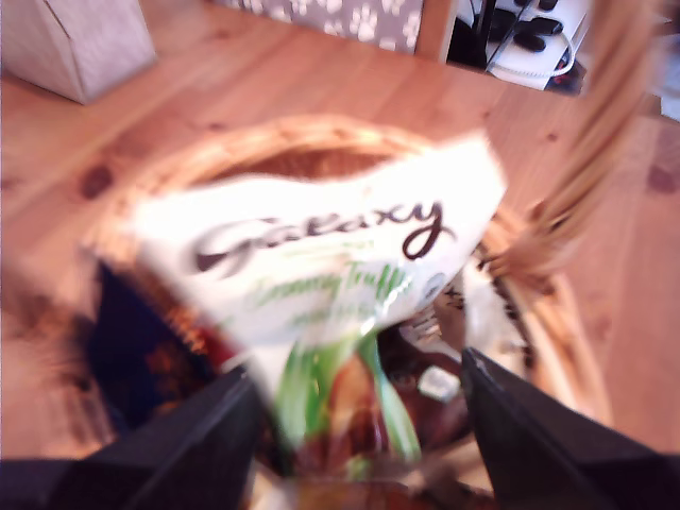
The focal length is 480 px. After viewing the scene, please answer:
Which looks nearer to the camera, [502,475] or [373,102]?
[502,475]

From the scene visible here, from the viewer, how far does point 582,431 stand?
86 millimetres

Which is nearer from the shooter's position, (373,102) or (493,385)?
(493,385)

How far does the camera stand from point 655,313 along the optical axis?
1.139ft

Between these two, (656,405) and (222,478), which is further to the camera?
(656,405)

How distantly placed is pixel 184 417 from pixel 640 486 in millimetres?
77

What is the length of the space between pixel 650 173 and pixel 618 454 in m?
0.45

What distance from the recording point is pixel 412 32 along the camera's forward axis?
20.70 inches

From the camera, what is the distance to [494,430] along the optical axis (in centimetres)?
10.8

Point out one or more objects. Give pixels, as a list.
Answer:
- pale Galaxy bag (319, 286)

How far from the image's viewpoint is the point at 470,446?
0.19 metres

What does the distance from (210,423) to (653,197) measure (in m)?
0.46

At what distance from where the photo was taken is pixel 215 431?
97mm

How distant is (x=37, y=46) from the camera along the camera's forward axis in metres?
0.45

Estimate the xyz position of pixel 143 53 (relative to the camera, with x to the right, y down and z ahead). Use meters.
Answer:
(-0.215, -0.219, 0.512)

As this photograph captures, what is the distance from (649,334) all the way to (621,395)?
59 mm

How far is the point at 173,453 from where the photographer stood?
82 millimetres

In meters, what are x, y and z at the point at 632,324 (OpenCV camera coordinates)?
(0.201, 0.045, 0.341)
